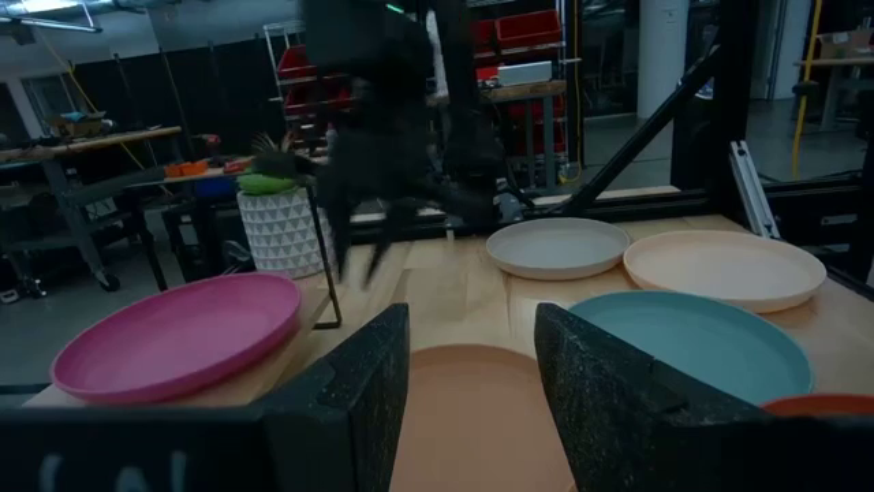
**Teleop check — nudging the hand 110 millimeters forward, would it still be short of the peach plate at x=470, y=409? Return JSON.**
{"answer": true}

